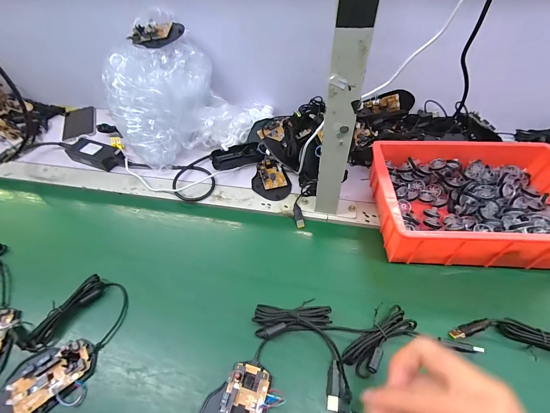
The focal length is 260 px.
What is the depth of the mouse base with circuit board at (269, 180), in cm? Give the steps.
Edge pixels: (271, 159), (271, 201)
Actual size ≈ 8.1 cm
Apparent size = 201 - 159 = 42 px
Depth = focal length * actual size / apparent size = 260 * 8.1 / 42 = 50.1 cm
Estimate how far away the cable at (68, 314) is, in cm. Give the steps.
Edge pixels: (32, 353), (121, 284)
Actual size ≈ 15.1 cm
Apparent size = sqrt((121 - 32)^2 + (353 - 284)^2) = 113 px
Depth = focal length * actual size / apparent size = 260 * 15.1 / 113 = 34.7 cm
